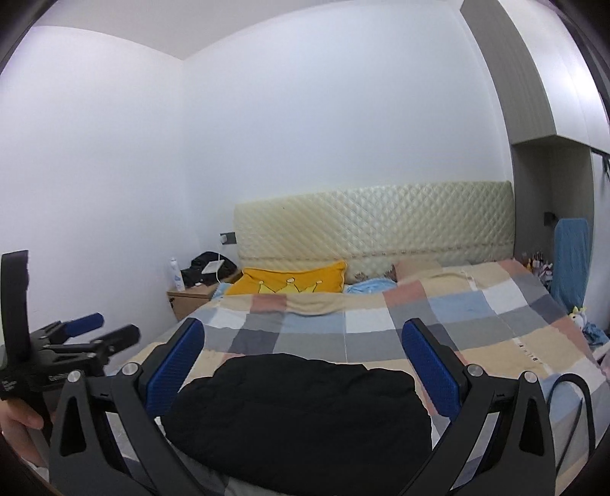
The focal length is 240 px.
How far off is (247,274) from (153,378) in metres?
1.33

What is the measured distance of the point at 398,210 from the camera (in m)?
1.14

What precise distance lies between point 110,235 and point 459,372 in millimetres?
1483

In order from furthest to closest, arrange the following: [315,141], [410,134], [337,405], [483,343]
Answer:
[315,141] > [410,134] > [483,343] > [337,405]

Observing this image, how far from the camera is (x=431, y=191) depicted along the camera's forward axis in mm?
1063

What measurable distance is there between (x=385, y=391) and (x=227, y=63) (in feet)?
6.58

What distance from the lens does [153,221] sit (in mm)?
1325

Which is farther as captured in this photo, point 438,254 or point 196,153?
point 196,153

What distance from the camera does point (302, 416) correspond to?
12.95 inches

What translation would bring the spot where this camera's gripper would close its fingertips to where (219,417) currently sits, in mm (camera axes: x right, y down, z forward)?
(-152, 269, 206)

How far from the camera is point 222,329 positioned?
92.3 centimetres

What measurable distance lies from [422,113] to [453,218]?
62.0 cm

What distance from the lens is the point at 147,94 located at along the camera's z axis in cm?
110.0

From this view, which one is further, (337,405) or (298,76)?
(298,76)

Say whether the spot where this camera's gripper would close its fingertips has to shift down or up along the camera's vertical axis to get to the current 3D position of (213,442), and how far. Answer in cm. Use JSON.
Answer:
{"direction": "down", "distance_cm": 30.1}

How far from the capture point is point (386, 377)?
0.43 meters

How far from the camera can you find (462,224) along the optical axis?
40.65 inches

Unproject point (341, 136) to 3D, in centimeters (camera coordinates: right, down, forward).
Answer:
(22.6, -65.3, 121.9)

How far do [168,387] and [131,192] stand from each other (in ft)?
4.97

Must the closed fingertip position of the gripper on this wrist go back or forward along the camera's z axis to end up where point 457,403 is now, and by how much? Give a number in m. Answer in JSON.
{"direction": "back", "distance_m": 0.075}

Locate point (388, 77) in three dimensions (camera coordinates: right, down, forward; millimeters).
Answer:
(509, -1016, 1029)

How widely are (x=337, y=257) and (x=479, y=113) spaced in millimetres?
1271

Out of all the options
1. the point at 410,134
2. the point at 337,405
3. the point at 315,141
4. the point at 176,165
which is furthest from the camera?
the point at 176,165

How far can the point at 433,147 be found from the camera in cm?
107.3

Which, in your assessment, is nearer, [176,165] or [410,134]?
[410,134]

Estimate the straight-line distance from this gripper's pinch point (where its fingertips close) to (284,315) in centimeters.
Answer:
89.8

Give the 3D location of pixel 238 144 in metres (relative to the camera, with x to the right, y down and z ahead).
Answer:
(-0.419, -0.711, 1.415)
